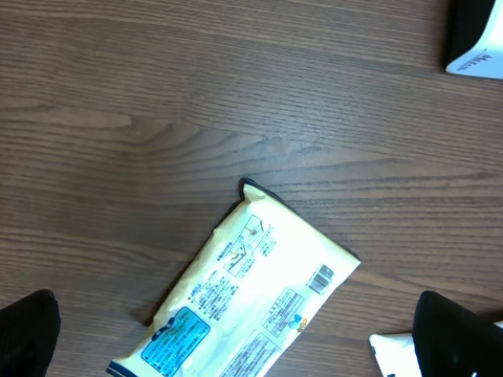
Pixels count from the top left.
Q: If the hand keeps moving straight where it points, how far until the fingertips are level with the barcode at x=321, y=281 in centimeters? No need to be exact. Return JSON.
A: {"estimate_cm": 17}
Q: How much approach distance remains between the fingertips and the snack packet at x=267, y=270 in centimeters? No need to be exact. Return JSON.
A: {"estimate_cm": 18}
Q: How far left/right must the TCP travel to sit in line with the barcode at x=321, y=281 in centimeters? No need to be exact. Return JSON. Count right as positive.
A: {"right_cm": 8}
Q: Should the TCP slide left or right to align with the snack packet at x=267, y=270? Return JSON.
A: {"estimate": "right"}
